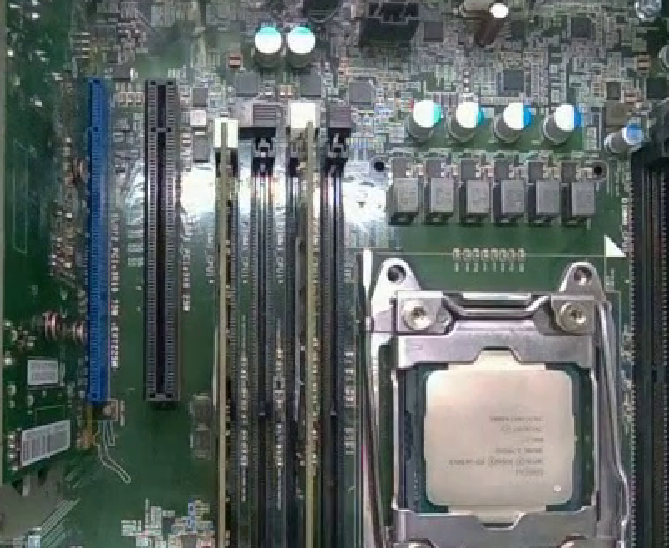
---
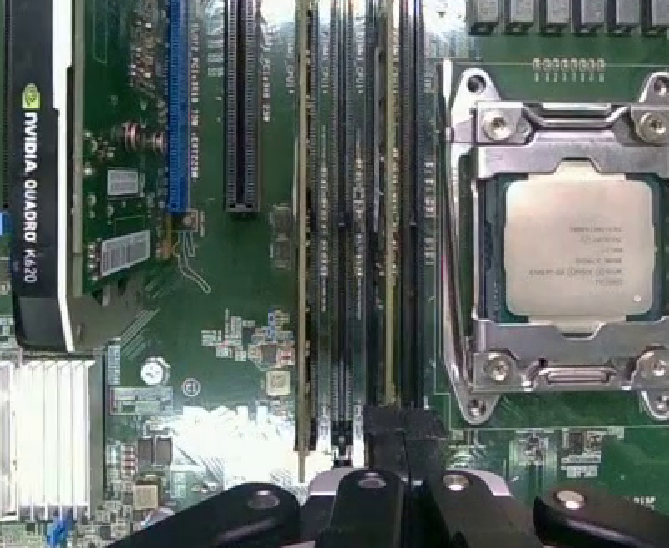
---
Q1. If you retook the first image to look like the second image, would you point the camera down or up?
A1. down

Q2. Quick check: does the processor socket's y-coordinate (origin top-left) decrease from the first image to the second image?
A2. yes

